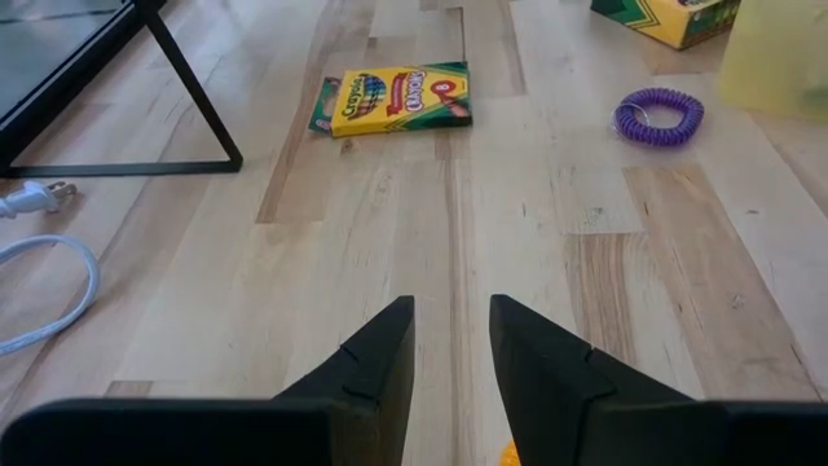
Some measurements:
From the camera's view, to reach the yellow-and-green Crayola crayon box at pixel [404, 97], which way must the pale yellow bin at pixel [774, 66] travel horizontally?
a) right
b) left
Answer:
b)
Should the gripper move down or up in the image if it needs to close in on the yellow-and-green Crayola crayon box at pixel [404, 97]?
a) down
b) up
Answer:
b)
